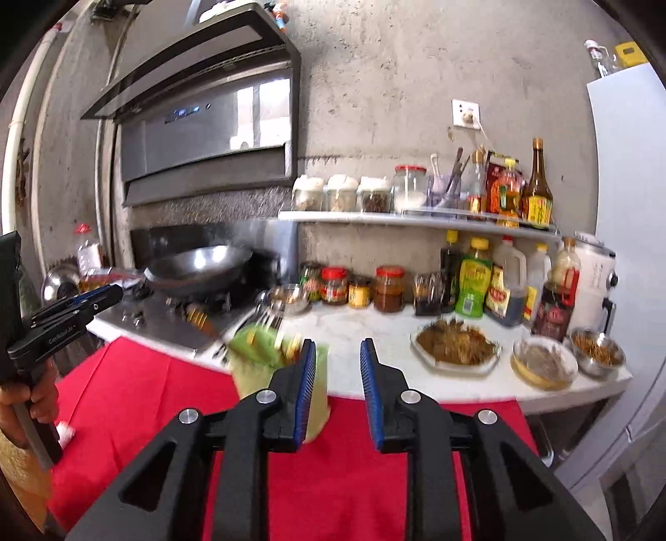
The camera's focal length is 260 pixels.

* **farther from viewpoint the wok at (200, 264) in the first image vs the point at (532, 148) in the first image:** the wok at (200, 264) in the first image
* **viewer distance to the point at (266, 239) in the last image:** 0.84 meters
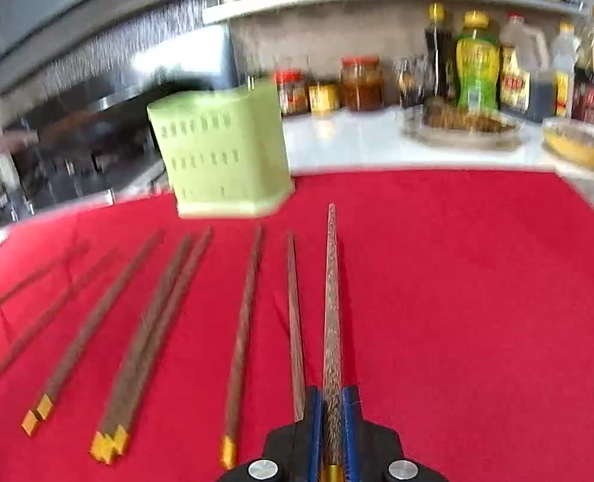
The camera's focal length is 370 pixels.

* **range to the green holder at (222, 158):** 0.38 meters
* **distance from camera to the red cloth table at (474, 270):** 0.26 meters
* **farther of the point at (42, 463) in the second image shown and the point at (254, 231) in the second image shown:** the point at (254, 231) in the second image shown
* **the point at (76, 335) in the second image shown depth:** 0.28 meters
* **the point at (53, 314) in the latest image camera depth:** 0.32 meters
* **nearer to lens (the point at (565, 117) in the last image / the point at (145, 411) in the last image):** the point at (145, 411) in the last image
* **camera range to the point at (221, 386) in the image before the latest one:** 0.44 meters
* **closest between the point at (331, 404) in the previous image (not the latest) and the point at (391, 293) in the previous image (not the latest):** the point at (331, 404) in the previous image (not the latest)
